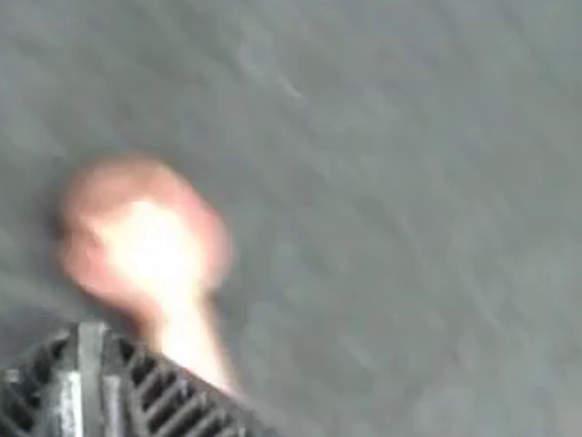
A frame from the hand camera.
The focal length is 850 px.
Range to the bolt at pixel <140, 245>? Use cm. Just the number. 12.8
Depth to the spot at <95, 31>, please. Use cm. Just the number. 12.0
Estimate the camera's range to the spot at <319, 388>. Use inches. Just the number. 5.7
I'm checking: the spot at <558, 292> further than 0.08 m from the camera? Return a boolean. True
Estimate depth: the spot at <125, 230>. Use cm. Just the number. 12.7
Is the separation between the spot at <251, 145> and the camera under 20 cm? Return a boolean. True
